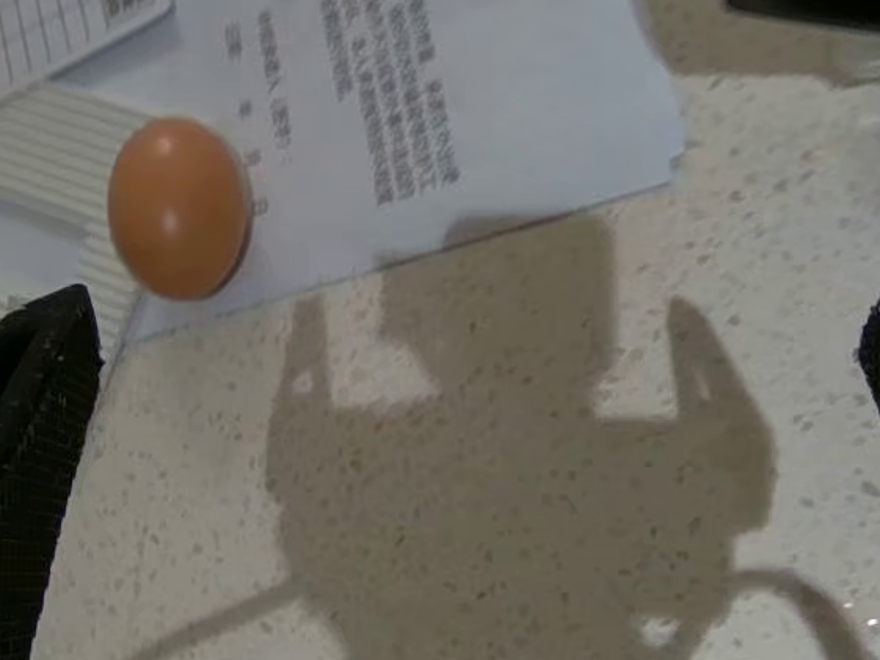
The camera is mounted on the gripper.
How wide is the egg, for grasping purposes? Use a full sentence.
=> To grasp the egg, the gripper must open about 4.5cm.
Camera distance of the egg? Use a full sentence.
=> Along the camera's viewing axis, the egg is 32.2cm out.
